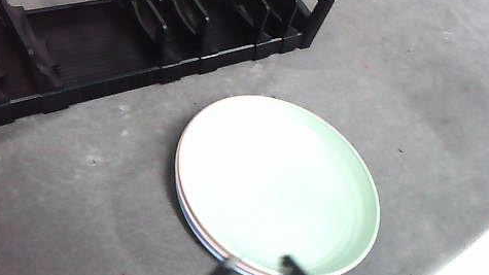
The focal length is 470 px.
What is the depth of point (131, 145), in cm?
45.1
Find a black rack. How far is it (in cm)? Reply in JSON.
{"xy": [18, 63], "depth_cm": 44.9}
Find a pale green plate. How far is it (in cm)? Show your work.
Position in the image: (274, 184)
Edges: (184, 129), (366, 254)
Apparent size = sqrt((366 - 184)**2 + (254 - 129)**2) = 221 px
Real size ~ 20.5 cm
Distance from the camera = focal length * real size / apparent size = 470 * 20.5 / 221 = 43.6 cm
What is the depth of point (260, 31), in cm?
53.7
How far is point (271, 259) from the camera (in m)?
0.425
